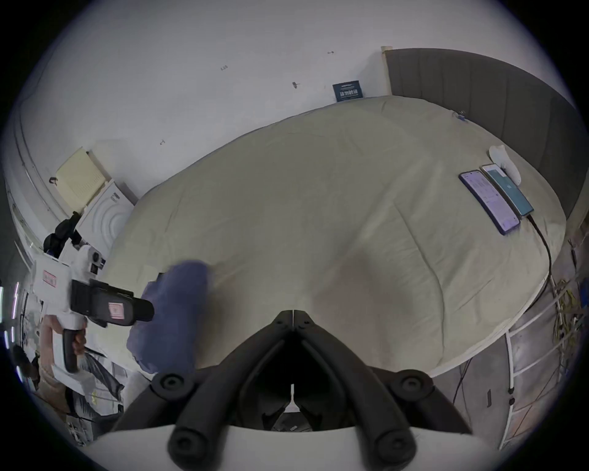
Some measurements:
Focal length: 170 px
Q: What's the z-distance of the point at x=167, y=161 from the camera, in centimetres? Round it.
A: Roughly 102 cm from the viewpoint.
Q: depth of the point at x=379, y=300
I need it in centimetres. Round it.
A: Estimated at 19 cm.
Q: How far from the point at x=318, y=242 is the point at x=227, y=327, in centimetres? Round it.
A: ~20 cm
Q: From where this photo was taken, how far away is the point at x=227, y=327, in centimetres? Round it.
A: 24 cm, roughly.
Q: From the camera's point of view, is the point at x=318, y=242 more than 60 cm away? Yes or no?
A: No
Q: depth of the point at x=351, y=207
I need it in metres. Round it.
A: Roughly 0.30 m.
